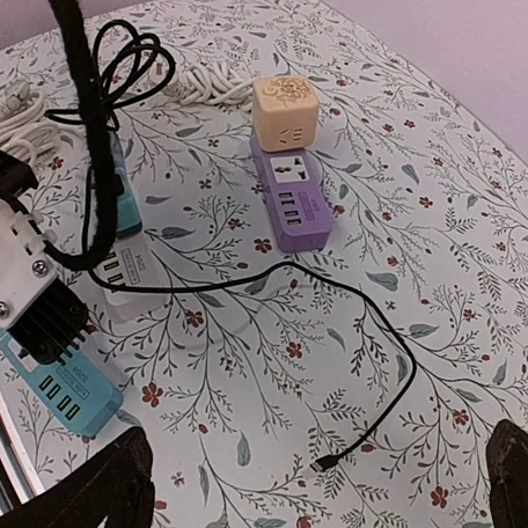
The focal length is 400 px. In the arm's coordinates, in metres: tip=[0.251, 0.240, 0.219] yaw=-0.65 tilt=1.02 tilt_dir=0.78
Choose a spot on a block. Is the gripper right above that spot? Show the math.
Block: at (285, 100)
Going straight down, the gripper lands at: (261, 467)
Gap right in the image ≈ 0.000 m
Gap up in the image ≈ 0.300 m
Image right, in the arm's axes = (cos(yaw), sin(yaw)) = (cos(-0.65), sin(-0.65)) = (0.796, -0.605)
Image up, in the arm's axes = (-sin(yaw), cos(yaw)) = (0.605, 0.796)
Move = gap right · image right + gap up · image up = 0.000 · (0.796, -0.605) + 0.300 · (0.605, 0.796) = (0.181, 0.239) m
Goal = tip + move = (0.251, 0.240) + (0.181, 0.239) = (0.432, 0.479) m
Length of the move = √(0.181² + 0.239²) = 0.300 m
Lined up (within 0.02 m)? 0.300 ≥ 0.02, so no
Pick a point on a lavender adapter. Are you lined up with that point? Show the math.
Lavender adapter: at (298, 209)
Going straight down, the gripper lands at: (261, 467)
Gap right in the image ≈ 0.023 m
Gap up in the image ≈ 0.222 m
Image right, in the arm's axes = (cos(yaw), sin(yaw)) = (cos(-0.65), sin(-0.65)) = (0.796, -0.605)
Image up, in the arm's axes = (-sin(yaw), cos(yaw)) = (0.605, 0.796)
Move = gap right · image right + gap up · image up = 0.023 · (0.796, -0.605) + 0.222 · (0.605, 0.796) = (0.153, 0.163) m
Goal = tip + move = (0.251, 0.240) + (0.153, 0.163) = (0.404, 0.403) m
Length of the move = √(0.153² + 0.163²) = 0.224 m
Lined up (within 0.02 m)? 0.224 ≥ 0.02, so no
